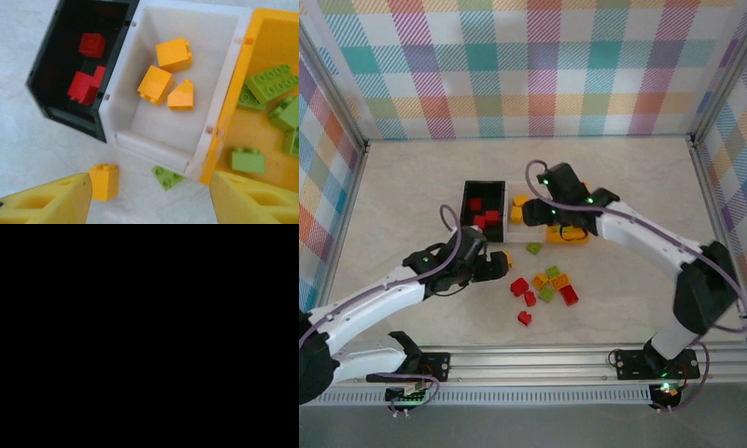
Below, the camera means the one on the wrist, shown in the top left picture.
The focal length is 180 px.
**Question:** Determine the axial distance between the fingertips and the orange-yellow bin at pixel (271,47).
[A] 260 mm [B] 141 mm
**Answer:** [B]

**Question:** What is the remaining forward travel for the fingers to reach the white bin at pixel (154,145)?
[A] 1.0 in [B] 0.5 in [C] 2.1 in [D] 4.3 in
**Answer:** [D]

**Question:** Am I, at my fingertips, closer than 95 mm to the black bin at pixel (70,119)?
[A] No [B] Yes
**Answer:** [A]

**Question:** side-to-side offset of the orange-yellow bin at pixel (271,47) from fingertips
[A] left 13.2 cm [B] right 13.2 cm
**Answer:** [B]

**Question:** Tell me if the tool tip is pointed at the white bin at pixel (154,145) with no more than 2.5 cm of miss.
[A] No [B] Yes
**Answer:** [A]

